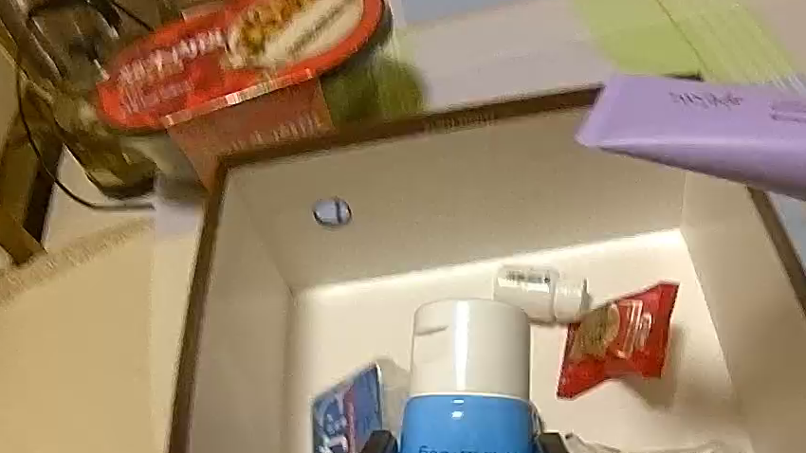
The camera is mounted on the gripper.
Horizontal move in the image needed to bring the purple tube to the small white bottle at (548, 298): left.
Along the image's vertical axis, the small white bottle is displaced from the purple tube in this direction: down.
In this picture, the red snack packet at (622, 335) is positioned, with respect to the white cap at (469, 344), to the right.
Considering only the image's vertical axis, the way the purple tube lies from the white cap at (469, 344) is up.
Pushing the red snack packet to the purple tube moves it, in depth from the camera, closer
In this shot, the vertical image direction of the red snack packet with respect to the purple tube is down.
